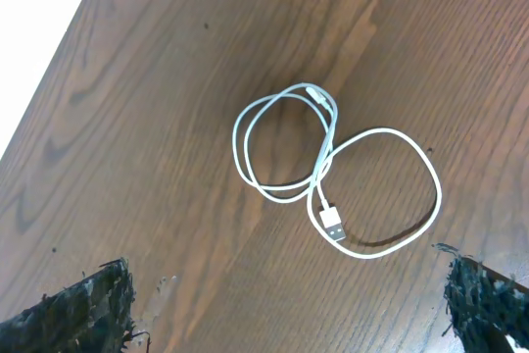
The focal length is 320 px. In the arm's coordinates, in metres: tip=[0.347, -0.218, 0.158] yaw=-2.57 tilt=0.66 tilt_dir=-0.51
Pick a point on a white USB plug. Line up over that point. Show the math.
White USB plug: at (330, 219)
Where the gripper would land: (356, 248)
Error right in the picture ≈ -0.020 m
Error up in the picture ≈ 0.022 m
Picture right, in the arm's axes = (cos(yaw), sin(yaw)) = (cos(-2.57), sin(-2.57)) = (-0.841, -0.541)
Picture up, in the arm's axes = (-sin(yaw), cos(yaw)) = (0.541, -0.841)
Move = error right × picture right + error up × picture up = -0.020 × (-0.841, -0.541) + 0.022 × (0.541, -0.841) = (0.029, -0.008) m
Target = tip + move = (0.347, -0.218) + (0.029, -0.008) = (0.376, -0.226) m
Distance to move = √(0.029² + (-0.008)²) = 0.030 m
Lined up already (within 0.02 m)? 0.030 ≥ 0.02, so no
